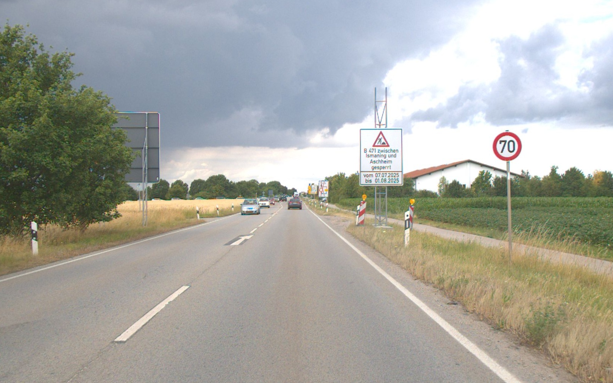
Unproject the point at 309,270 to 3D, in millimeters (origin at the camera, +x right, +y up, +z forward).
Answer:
(70, -1557, 12625)

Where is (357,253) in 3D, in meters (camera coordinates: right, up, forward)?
(1.38, -1.59, 16.38)

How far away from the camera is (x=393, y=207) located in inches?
2275

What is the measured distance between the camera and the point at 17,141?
18.3 metres

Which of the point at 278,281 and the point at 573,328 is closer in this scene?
the point at 573,328

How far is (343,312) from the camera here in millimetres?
8040

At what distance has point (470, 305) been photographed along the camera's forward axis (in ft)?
27.1

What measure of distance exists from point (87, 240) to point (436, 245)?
11863 mm

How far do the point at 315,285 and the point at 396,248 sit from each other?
18.6 feet

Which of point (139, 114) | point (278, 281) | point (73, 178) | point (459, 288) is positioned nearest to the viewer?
point (459, 288)

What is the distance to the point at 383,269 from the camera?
1285 cm

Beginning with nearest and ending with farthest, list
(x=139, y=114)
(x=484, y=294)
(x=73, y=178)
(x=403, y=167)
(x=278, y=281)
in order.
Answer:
(x=484, y=294), (x=278, y=281), (x=73, y=178), (x=403, y=167), (x=139, y=114)

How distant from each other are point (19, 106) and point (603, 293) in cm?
1769

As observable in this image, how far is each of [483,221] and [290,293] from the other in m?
23.8

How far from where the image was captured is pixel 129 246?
20.0 meters

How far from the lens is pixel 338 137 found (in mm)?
28079

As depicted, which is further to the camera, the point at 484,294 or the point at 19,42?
the point at 19,42

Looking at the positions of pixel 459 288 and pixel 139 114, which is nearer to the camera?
pixel 459 288

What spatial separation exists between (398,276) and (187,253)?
6978mm

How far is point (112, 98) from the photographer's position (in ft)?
70.5

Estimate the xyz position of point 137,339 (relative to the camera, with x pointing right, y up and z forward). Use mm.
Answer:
(-1773, -1481, 6422)

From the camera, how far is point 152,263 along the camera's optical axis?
46.8 ft

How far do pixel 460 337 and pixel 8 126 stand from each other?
16358 mm
